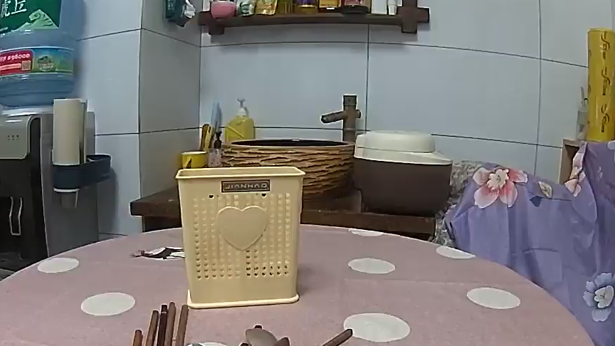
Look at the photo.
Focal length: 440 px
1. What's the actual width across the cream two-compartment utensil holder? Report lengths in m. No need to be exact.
About 0.13 metres.
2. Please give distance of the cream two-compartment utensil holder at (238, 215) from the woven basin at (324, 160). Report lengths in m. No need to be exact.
About 0.64 metres.
